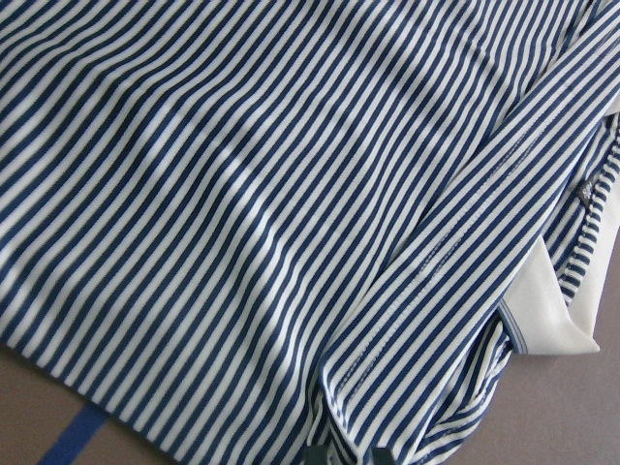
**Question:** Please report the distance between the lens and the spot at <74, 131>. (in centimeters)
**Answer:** 18.6

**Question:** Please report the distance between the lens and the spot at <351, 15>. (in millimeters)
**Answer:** 231

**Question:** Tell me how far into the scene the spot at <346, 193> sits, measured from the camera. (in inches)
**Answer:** 8.4

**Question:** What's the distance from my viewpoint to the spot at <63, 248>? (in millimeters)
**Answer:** 176

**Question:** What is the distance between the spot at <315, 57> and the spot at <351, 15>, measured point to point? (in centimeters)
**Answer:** 3.2

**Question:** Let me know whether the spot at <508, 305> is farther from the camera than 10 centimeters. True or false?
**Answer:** true

